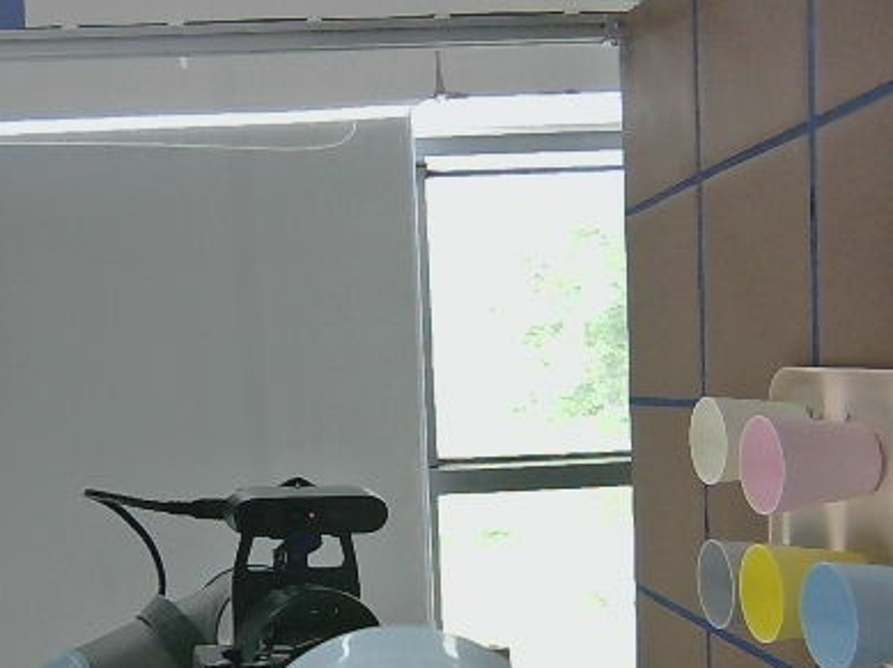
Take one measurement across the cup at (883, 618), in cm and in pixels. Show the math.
Actual size ≈ 6.4 cm
Endpoints: (883, 568), (883, 664)
Size in the image = 664 - 568 = 96 px
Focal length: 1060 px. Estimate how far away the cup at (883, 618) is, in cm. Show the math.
Depth = focal length × actual size / size in the image = 1060 × 6.4 / 96 = 70.7 cm
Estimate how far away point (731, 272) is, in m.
1.047
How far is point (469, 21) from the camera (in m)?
1.261
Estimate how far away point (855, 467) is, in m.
0.788
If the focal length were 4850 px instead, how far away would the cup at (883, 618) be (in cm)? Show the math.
Depth = focal length × actual size / size in the image = 4850 × 6.4 / 96 = 323.3 cm
